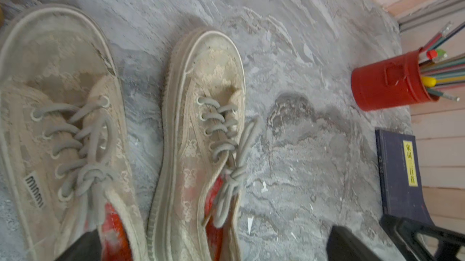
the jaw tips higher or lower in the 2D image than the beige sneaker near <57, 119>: lower
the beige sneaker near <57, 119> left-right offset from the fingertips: 4.4 inches left
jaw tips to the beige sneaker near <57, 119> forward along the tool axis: 3.4 inches
